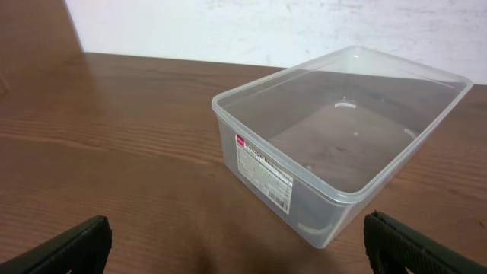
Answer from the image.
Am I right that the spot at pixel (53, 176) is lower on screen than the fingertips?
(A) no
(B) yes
A
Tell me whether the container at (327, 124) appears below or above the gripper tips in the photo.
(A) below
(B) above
B
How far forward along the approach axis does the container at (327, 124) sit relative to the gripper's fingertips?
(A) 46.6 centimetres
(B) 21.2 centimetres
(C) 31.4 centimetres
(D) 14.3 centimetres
C
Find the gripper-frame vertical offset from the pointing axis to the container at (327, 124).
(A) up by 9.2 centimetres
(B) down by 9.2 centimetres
B
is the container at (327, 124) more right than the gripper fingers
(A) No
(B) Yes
B
